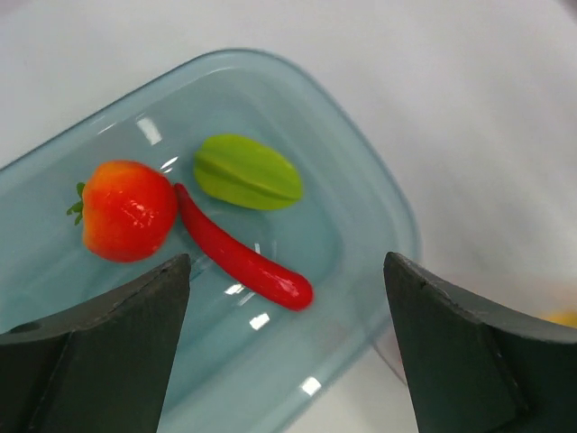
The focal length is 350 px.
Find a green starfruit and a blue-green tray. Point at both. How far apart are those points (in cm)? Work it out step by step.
Green starfruit: at (249, 171), depth ≈ 30.6 cm
Blue-green tray: at (398, 207), depth ≈ 37.3 cm
Gap across the image ≈ 15.2 cm
Depth gap = 37.3 − 30.6 = 6.7 cm
Total distance = √(gap across the image² + depth gap²) = √(15.2² + 6.7²) = 16.6 cm
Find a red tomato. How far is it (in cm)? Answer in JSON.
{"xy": [127, 208], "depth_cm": 24.9}
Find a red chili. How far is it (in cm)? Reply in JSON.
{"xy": [238, 258], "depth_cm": 30.0}
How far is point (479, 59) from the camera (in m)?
0.421
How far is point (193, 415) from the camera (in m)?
0.305
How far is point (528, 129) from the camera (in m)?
0.421
